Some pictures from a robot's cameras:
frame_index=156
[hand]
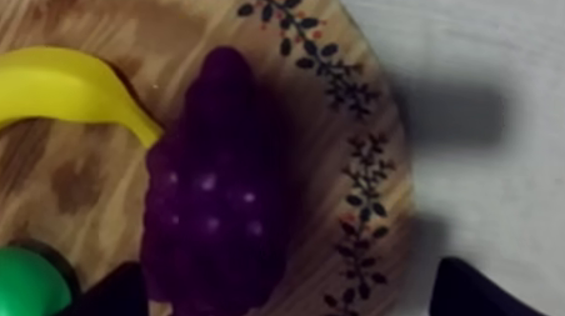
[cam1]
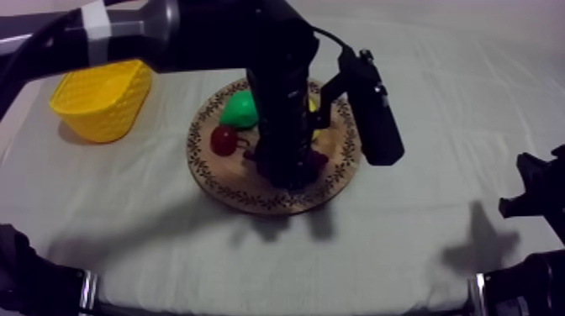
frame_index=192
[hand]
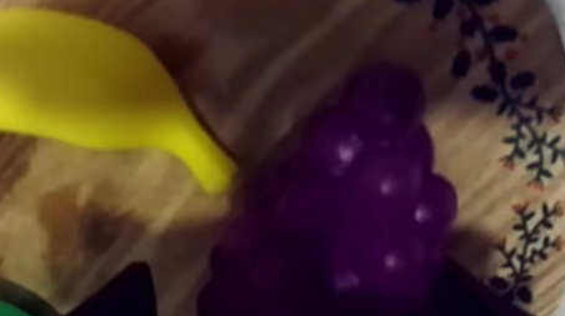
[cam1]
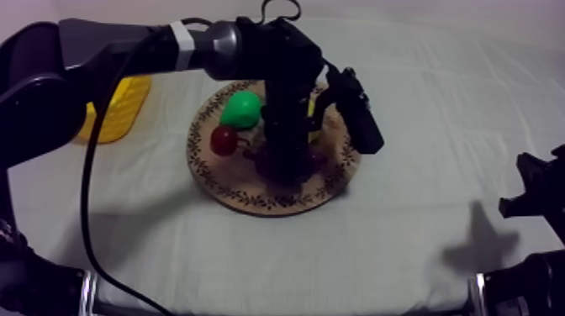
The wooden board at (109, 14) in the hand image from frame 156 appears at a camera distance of 0.22 m.
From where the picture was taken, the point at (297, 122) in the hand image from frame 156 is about 0.22 m away.
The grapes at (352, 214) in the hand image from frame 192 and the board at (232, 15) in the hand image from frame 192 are 0.07 m apart.
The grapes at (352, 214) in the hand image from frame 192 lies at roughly 0.10 m from the camera.
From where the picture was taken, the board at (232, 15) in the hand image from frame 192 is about 0.13 m away.
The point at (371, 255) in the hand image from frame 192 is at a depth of 0.10 m.
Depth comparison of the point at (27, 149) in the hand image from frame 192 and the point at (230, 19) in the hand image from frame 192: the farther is the point at (27, 149) in the hand image from frame 192.
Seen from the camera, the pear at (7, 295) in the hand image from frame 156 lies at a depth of 0.21 m.
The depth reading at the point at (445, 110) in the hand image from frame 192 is 0.13 m.
